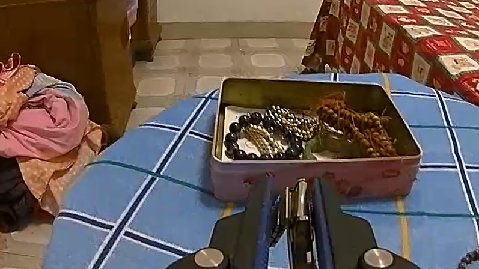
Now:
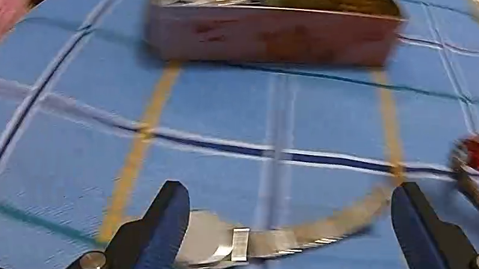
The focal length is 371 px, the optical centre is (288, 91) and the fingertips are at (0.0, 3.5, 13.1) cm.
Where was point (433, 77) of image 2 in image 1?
[448, 200]
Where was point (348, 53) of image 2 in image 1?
[372, 188]
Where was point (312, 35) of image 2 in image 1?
[340, 177]
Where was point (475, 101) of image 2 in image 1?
out of view
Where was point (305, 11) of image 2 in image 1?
[332, 161]
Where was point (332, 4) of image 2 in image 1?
[357, 147]
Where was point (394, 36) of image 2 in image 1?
[413, 167]
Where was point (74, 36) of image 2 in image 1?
[147, 179]
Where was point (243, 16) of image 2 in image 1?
[282, 169]
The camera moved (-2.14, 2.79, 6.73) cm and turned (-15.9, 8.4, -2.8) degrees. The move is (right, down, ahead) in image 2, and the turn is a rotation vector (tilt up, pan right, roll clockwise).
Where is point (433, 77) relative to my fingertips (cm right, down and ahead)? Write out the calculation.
Match in image 1: (448, 200)
Lens distortion: too large to triangulate
Estimated depth ≈ 30.7 cm
Right of the camera ≈ 12.7 cm
Down from the camera ≈ -1.2 cm
Offset = (right, down, depth) − fingertips = (12.7, -1.2, 30.7) − (0.0, 3.5, 13.1) = (12.7, -4.7, 17.6) cm
Between the fingers? no
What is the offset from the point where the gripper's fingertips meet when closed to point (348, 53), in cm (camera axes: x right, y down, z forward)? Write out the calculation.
Match in image 1: (372, 188)
Lens distortion: too large to triangulate
Estimated depth ≈ 28.9 cm
Right of the camera = (x − centre x) × depth ÷ focal length = (348 − 288) × 28.9 ÷ 371 = 4.7 cm
Down from the camera = (y − centre y) × depth ÷ focal length = (53 − 91) × 28.9 ÷ 371 = -3.0 cm
Offset = (right, down, depth) − fingertips = (4.7, -3.0, 28.9) − (0.0, 3.5, 13.1) = (4.7, -6.5, 15.8) cm
Between the fingers? no
